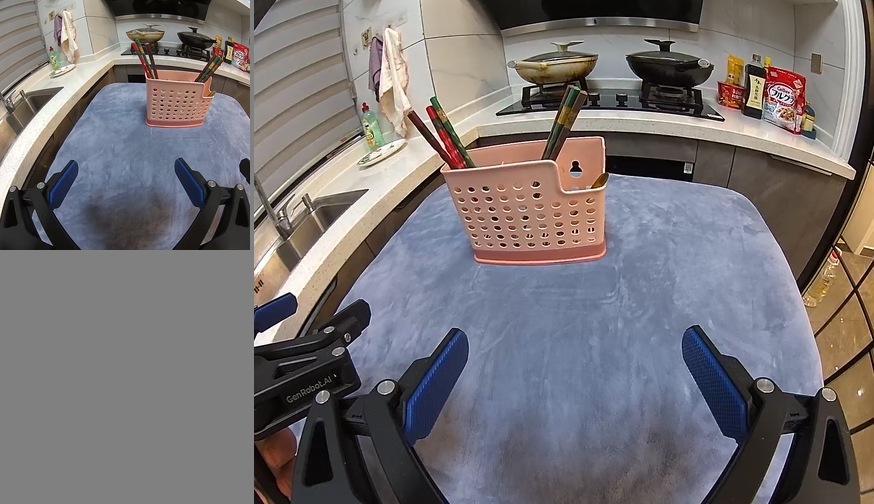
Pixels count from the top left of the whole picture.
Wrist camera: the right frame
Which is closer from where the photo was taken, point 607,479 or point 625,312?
point 607,479

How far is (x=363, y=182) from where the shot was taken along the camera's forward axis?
0.567 metres

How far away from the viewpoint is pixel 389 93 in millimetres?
653

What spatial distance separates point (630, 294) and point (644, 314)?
3.1 centimetres

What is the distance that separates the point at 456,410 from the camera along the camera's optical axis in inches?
8.42

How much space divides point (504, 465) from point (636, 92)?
1.217 m

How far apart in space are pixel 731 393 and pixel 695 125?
0.731 meters

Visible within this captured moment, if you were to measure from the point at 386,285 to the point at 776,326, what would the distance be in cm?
54.8

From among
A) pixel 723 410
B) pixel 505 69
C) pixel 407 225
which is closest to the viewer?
pixel 723 410

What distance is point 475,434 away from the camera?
0.643ft

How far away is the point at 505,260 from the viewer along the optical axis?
0.357 meters

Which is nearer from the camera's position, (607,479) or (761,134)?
(607,479)

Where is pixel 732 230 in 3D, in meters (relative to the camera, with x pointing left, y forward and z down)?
(-0.272, 0.365, -0.036)

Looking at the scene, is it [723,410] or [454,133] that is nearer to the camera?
[723,410]

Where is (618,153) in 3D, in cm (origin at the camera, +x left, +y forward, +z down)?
(-15.8, 73.1, -29.3)

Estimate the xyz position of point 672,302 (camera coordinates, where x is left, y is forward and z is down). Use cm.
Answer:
(-12.5, 28.7, 5.8)

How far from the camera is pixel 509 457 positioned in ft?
0.591

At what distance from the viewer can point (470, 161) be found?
1.029 feet

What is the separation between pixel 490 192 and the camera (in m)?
0.282

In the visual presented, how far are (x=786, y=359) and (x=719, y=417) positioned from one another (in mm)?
253

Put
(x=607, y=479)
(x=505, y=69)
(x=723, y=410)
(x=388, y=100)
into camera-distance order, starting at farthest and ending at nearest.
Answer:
(x=505, y=69) → (x=388, y=100) → (x=607, y=479) → (x=723, y=410)

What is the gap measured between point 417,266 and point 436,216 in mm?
133

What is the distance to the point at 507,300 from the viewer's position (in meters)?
0.312
